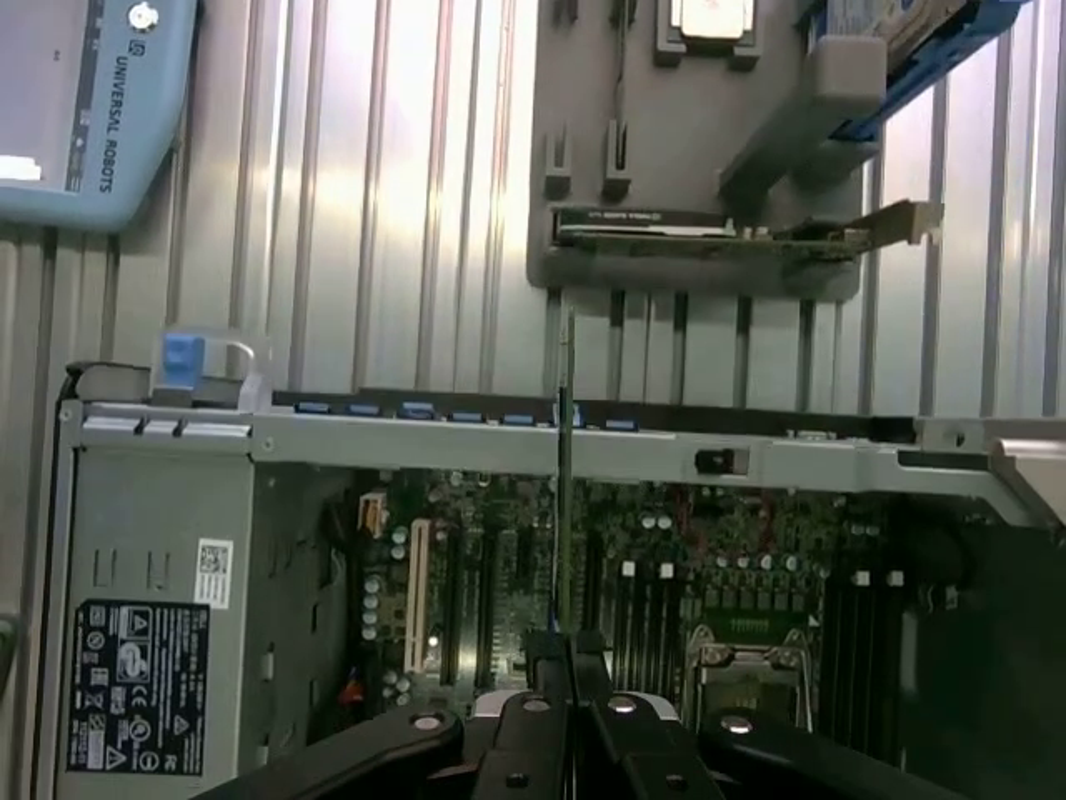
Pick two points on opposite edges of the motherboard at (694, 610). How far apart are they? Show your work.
Real size: about 32.6 cm
Opposite edges: (352, 588), (897, 624)
Size in the image = sqrt((897 - 352)^2 + (624 - 588)^2) = 546 px
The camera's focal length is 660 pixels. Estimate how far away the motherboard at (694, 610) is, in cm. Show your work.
Depth = focal length * real size / size in the image = 660 * 32.6 / 546 = 39.4 cm
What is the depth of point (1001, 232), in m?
0.417
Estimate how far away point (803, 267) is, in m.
0.377
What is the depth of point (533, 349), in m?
0.411
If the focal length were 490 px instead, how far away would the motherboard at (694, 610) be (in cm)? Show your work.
Depth = focal length * real size / size in the image = 490 * 32.6 / 546 = 29.3 cm
